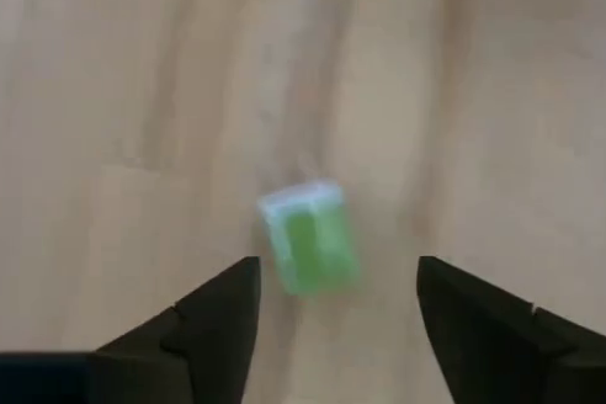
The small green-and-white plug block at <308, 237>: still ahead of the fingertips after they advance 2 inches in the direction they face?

no

